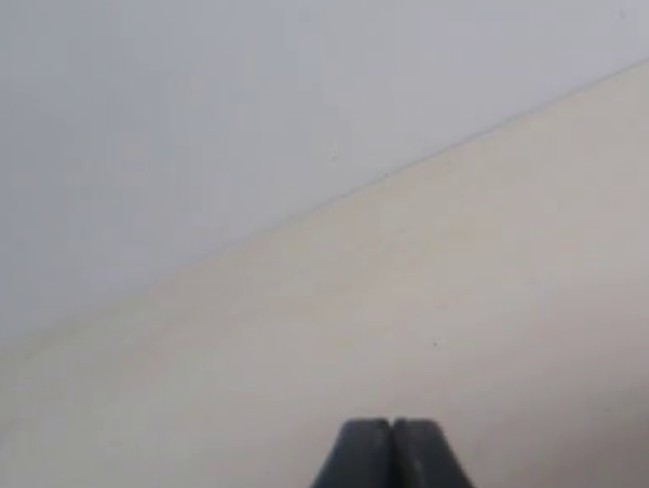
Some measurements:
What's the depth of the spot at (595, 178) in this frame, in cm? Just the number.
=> 53.2
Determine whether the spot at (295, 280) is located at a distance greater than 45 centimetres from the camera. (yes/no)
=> yes
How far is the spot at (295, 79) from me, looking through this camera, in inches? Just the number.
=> 25.4
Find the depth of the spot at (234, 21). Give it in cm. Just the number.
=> 62.1
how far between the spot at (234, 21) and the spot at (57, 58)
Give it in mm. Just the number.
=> 131
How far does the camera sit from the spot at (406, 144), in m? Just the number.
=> 0.675
